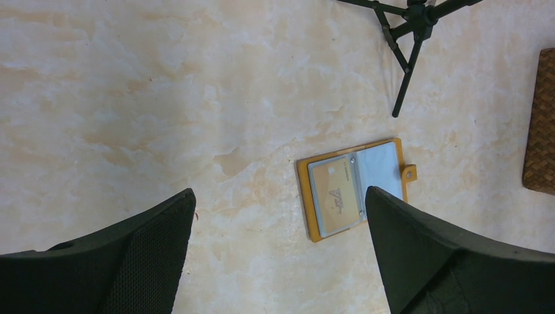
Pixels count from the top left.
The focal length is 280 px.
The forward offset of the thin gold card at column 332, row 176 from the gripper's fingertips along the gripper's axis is 12.8 centimeters.
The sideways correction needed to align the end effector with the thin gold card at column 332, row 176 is 6.2 centimeters to the right.
